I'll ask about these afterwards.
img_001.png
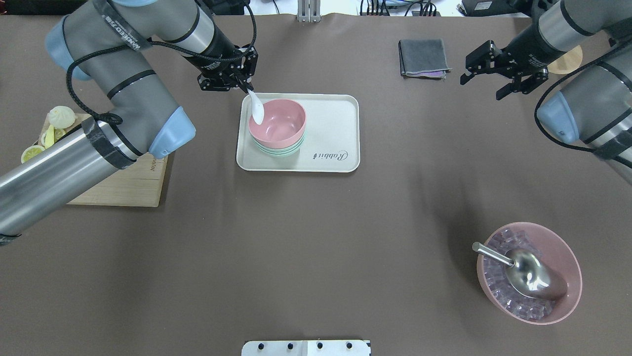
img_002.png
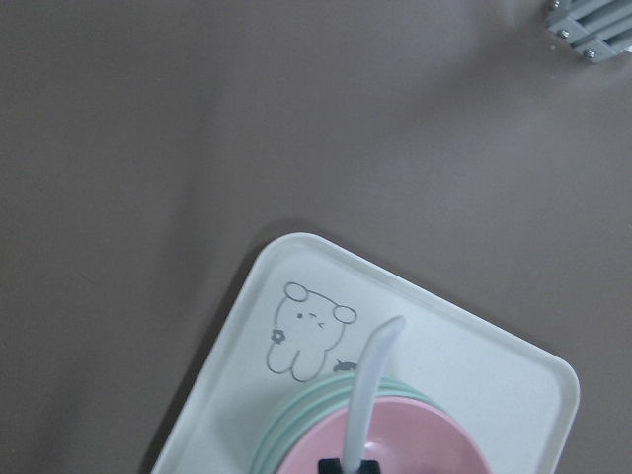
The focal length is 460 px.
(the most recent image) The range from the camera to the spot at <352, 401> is 25.1 cm.
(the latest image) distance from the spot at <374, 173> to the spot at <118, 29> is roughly 19.8 cm
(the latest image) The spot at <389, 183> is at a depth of 35.1 cm.
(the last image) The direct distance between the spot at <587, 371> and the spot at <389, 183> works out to 25.4 cm.
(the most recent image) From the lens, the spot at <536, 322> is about 39.2 cm away.
